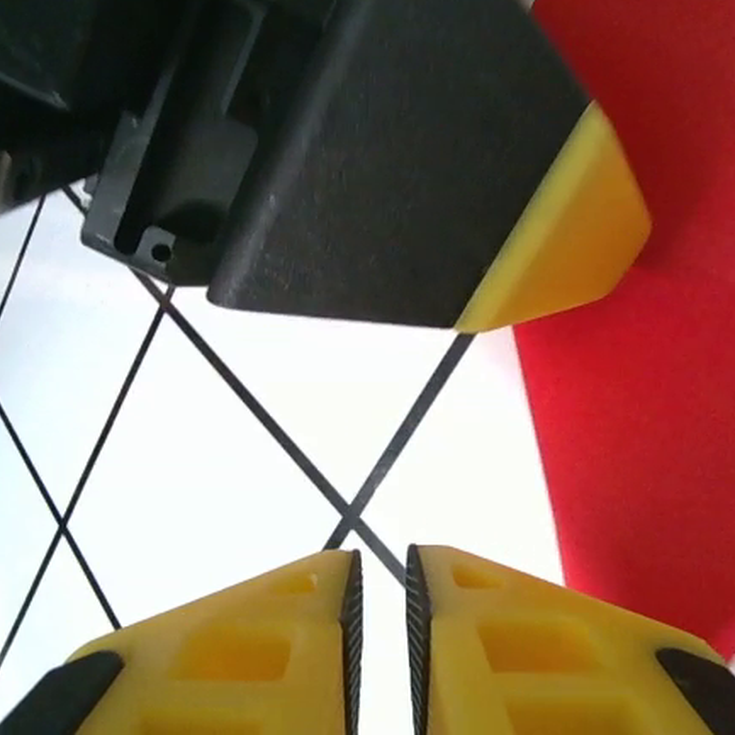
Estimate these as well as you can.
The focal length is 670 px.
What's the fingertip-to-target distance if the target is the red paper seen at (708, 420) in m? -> Approx. 0.07 meters
